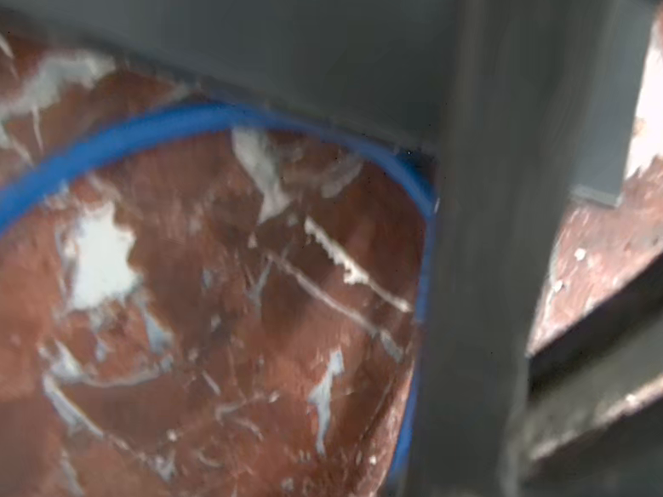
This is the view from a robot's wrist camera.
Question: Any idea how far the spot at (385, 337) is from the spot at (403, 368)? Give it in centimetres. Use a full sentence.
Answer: Going straight from the spot at (385, 337) to the spot at (403, 368) covers 0.8 centimetres.

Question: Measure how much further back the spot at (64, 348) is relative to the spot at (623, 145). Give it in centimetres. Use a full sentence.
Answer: The front-to-back separation from the spot at (623, 145) back to the spot at (64, 348) is 2.6 centimetres.

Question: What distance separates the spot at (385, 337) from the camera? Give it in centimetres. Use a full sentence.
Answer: In camera coordinates, the spot at (385, 337) has a depth of 13.6 centimetres.

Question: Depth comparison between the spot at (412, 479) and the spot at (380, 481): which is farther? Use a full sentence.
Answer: Between the spot at (412, 479) and the spot at (380, 481), the greater distance from the camera belongs to the spot at (380, 481).

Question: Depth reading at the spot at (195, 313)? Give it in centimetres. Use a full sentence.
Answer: The distance from the camera to the spot at (195, 313) is 13.6 centimetres.

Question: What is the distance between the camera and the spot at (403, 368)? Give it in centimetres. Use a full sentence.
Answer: From the lens, the spot at (403, 368) is about 13.6 centimetres away.

